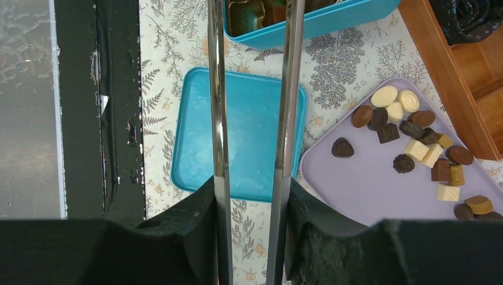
quick depth q: does the blue box near (352, 13) need to go farther from the cam or closer to the cam to get to the purple tray near (372, 194)?
farther
The blue box near (352, 13) stays put; if you carried the wooden divided tray near (467, 103) there, would you move it right or left across the image?
left
In the image, does the purple tray near (372, 194) appear up or down from the chocolate near (343, 151)?
down
